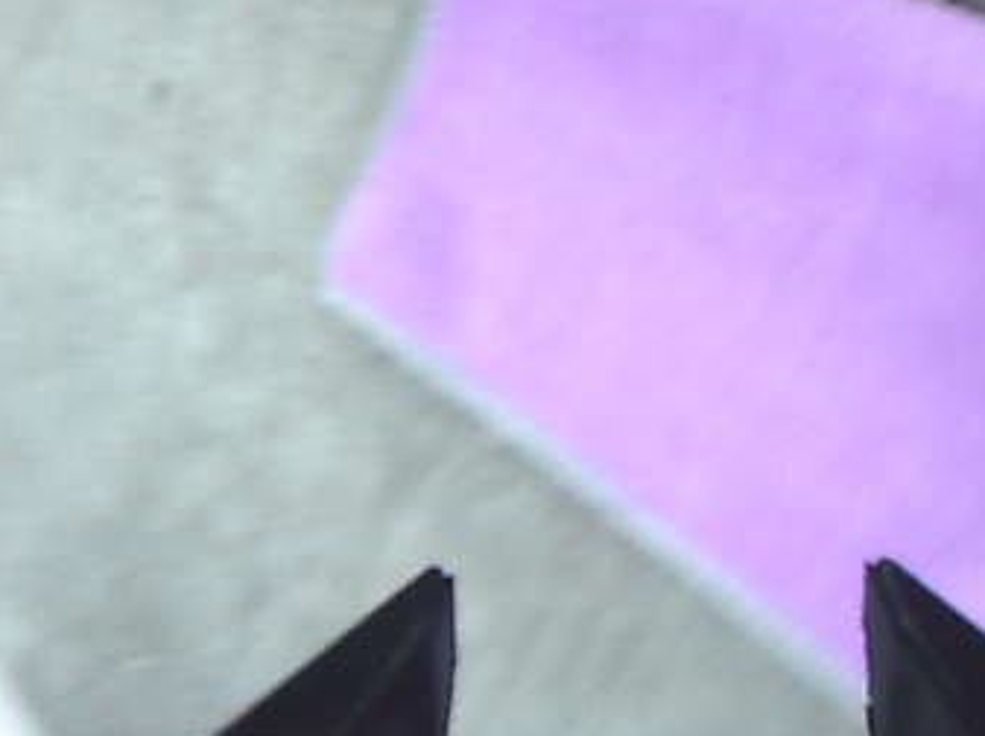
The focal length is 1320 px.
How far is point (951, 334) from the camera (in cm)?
24.4
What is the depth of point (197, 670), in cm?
36.0
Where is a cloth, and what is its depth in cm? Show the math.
Location: (846, 270)
Edges: (740, 602), (959, 8)
Apparent size = sqrt((959 - 740)^2 + (602 - 8)^2) = 633 px
True size ≈ 12.3 cm
Depth = focal length * true size / apparent size = 1320 * 12.3 / 633 = 25.6 cm
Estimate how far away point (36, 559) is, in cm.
42.0
